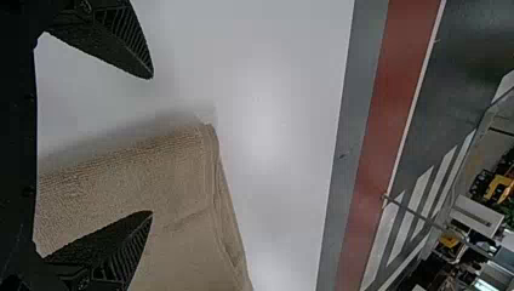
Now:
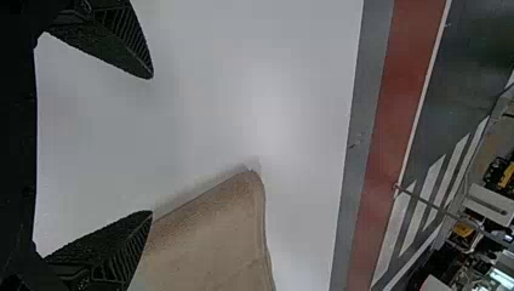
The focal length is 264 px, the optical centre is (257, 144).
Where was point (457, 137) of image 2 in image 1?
[445, 149]
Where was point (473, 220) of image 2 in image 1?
[459, 231]
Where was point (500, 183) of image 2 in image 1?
[485, 195]
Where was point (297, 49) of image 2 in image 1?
[284, 65]
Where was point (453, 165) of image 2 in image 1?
[441, 177]
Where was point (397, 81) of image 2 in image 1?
[387, 93]
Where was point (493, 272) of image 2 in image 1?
[478, 282]
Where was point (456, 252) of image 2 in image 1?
[442, 263]
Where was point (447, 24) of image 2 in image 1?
[437, 40]
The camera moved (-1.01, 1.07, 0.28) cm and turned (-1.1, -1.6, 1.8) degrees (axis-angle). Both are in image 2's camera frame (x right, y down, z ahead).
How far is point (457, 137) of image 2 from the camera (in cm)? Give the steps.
Match in image 1: (445, 149)
Lens distortion: small
Corrected for the turn = (445, 149) rotated by (1.1, 1.6, -1.8) degrees = (456, 138)
Shift in x = 456 - 457 = -1 px, too small to triangulate
Estimated depth ≈ 421.8 cm
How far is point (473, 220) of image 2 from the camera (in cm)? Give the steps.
Match in image 1: (459, 231)
Lens distortion: small
Corrected for the turn = (459, 231) rotated by (1.1, 1.6, -1.8) degrees = (472, 221)
Shift in x = 472 - 473 = -1 px, too small to triangulate
Estimated depth ≈ 624.6 cm
